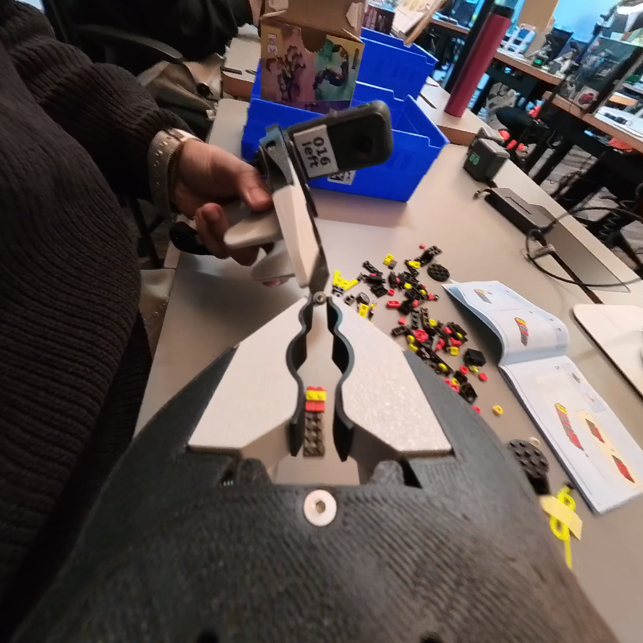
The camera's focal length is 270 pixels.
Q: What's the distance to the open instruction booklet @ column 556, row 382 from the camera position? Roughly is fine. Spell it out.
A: twelve inches
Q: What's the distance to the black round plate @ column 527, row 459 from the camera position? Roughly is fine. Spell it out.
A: nine inches
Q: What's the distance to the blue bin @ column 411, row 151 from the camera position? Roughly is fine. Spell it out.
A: sixteen inches
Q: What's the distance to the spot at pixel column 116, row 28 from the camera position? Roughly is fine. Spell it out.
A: twenty-eight inches
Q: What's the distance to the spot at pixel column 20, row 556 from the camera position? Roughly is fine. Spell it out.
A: five inches
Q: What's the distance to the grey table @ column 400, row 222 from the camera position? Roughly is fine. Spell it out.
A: seventeen inches
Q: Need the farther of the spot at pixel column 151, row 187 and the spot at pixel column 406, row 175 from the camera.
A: the spot at pixel column 406, row 175
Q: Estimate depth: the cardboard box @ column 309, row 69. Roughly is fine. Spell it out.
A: fifteen inches
